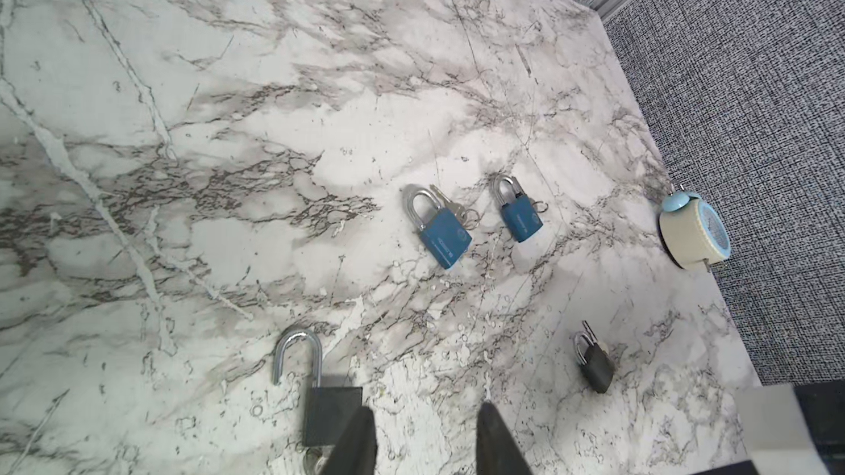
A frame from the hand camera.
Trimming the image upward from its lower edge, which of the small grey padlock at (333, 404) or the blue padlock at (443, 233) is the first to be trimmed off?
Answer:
the small grey padlock
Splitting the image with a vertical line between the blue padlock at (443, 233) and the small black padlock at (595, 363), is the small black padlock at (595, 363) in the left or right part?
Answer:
right
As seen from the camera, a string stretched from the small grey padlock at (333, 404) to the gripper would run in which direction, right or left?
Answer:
right
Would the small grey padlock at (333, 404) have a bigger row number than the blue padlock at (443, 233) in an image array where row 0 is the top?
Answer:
yes
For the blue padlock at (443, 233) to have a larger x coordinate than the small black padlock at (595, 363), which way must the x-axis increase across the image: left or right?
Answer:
left
